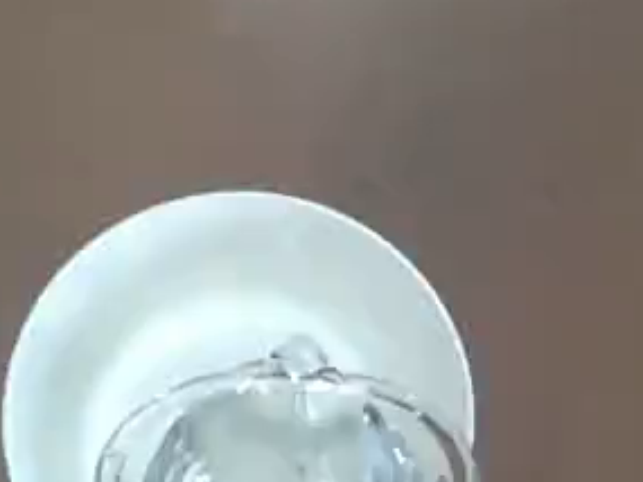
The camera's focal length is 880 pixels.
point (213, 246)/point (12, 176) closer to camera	point (213, 246)
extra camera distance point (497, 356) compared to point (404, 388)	43 millimeters
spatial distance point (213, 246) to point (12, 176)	85 millimeters
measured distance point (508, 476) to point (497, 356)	39 millimeters
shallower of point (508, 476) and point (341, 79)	point (508, 476)
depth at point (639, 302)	298 millimeters
